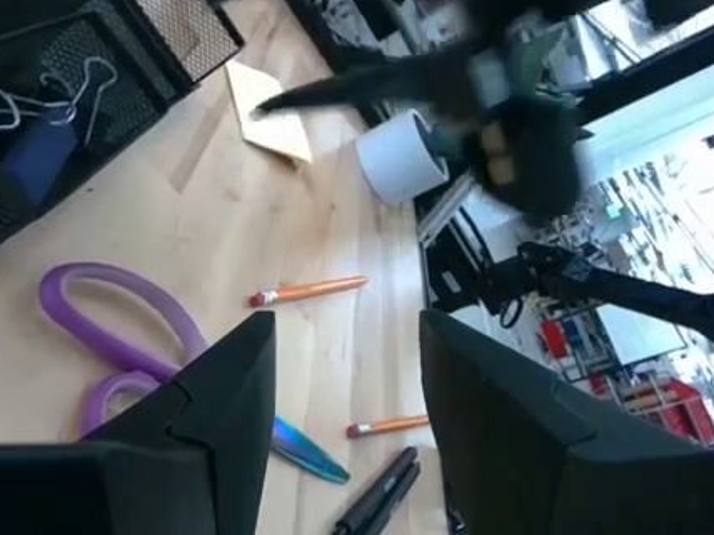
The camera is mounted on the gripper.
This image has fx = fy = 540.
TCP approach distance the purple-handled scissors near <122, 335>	11.2 centimeters.
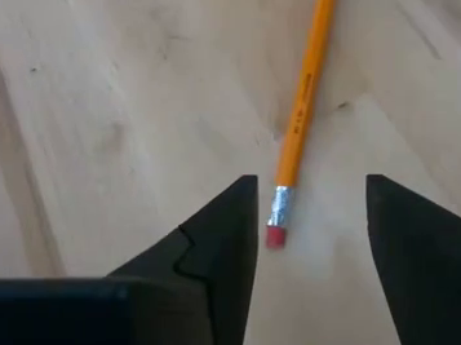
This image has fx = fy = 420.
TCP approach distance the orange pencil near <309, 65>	7.2 centimeters.
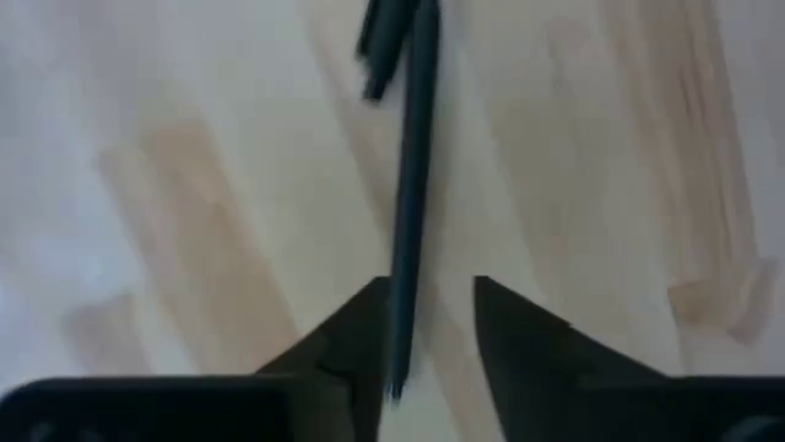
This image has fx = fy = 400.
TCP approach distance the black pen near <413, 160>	3.5 centimeters.
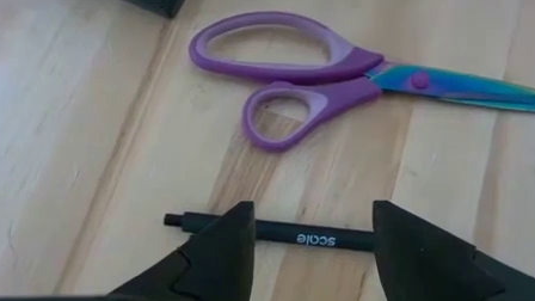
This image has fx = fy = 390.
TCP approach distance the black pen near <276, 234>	7.8 centimeters.
